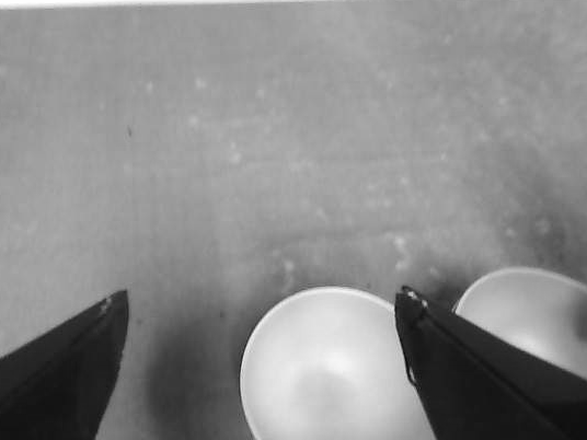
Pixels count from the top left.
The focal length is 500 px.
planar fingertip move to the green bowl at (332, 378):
Right 58 mm and down 213 mm.
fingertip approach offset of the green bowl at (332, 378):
228 mm.
